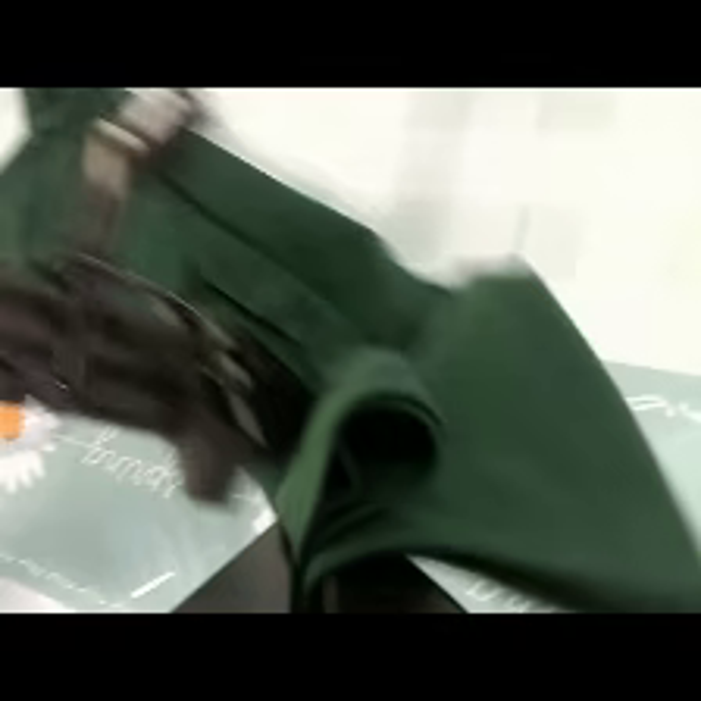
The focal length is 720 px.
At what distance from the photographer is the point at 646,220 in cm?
37.8

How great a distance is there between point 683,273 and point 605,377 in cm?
6.4

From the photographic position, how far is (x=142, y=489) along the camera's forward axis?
0.549 m

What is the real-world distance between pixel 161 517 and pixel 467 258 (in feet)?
0.958

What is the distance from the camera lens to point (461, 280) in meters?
0.424

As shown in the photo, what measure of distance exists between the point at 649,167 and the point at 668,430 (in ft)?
0.452

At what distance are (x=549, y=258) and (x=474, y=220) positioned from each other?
0.164 ft

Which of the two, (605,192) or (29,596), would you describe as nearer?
(605,192)

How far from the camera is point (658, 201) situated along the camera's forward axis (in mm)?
375

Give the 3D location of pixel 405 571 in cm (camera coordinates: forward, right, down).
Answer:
(15.0, 2.1, 3.8)

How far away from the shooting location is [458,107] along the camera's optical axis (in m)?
0.427

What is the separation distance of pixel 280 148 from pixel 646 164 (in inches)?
8.94

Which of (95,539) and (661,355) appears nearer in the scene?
(661,355)

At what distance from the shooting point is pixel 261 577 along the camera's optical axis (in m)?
0.146

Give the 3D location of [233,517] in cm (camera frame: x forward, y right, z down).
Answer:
(50.6, -5.0, 9.1)

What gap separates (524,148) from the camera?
40.8cm

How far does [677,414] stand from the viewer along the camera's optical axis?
37.0 cm

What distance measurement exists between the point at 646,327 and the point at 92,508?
1.374 feet

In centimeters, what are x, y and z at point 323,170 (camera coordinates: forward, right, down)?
(47.0, 1.3, -14.4)

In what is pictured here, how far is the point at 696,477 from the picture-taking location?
1.200 ft
